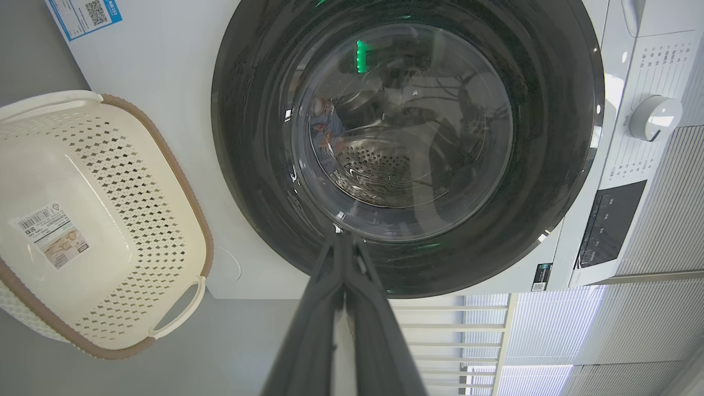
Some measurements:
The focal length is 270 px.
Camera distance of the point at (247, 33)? 0.287 metres
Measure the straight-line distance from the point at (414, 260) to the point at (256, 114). 0.298 metres
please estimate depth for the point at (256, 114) 0.332 metres
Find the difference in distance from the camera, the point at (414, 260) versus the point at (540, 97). 0.115 metres
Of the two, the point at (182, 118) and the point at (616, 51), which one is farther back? The point at (182, 118)
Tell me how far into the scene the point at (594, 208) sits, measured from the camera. 0.358 metres
